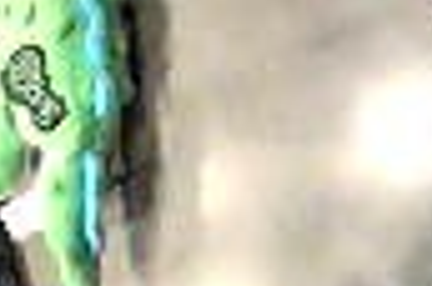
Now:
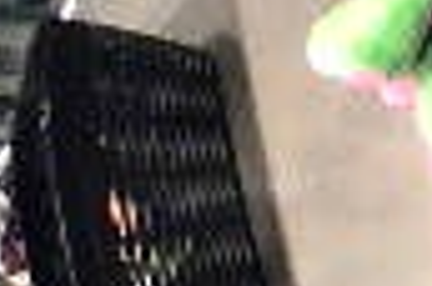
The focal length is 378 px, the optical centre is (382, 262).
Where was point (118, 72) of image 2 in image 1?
out of view
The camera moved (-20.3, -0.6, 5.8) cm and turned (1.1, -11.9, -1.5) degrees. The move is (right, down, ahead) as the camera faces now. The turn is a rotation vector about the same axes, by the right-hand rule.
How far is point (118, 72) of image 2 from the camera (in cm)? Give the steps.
Match in image 1: out of view, so can't triangulate
Depth by eye ≈ 20.3 cm
